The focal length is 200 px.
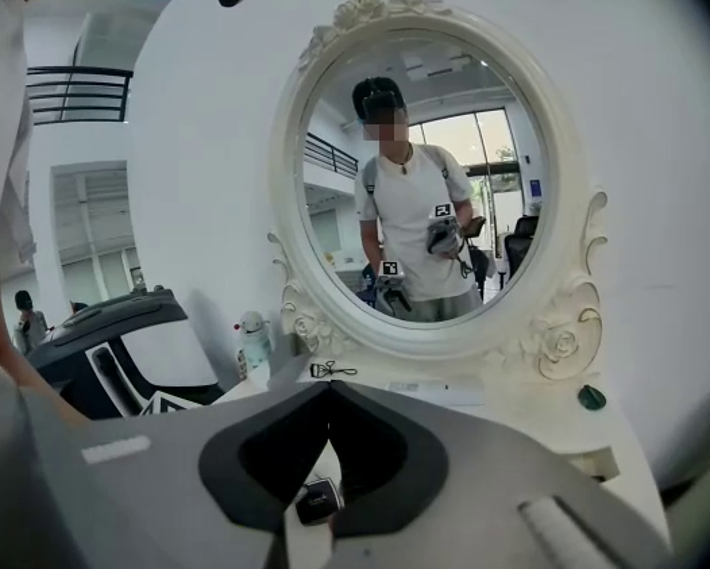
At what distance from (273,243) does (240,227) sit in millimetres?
137

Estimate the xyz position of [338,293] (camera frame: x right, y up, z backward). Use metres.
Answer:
(-0.035, -0.020, -0.428)

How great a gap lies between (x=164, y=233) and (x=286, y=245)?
2.859 feet

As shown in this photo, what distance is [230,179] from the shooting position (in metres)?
0.456

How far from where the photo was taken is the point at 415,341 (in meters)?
0.364

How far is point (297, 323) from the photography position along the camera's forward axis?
1.531ft

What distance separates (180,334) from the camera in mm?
549

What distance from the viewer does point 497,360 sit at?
0.314m

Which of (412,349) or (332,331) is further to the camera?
(332,331)

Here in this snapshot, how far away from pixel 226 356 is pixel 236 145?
32.06 inches

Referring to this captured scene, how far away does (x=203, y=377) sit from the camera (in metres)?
0.595

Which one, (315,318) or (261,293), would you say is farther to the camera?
(261,293)

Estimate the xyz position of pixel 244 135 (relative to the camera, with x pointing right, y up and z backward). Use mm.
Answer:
(-264, 373, -394)

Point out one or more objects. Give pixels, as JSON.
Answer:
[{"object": "compact", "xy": [319, 499]}]

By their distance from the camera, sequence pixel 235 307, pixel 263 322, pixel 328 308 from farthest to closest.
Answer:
pixel 235 307 > pixel 263 322 > pixel 328 308

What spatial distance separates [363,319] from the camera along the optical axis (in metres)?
0.408

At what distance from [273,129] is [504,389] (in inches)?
26.54

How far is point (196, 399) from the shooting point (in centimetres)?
52.3
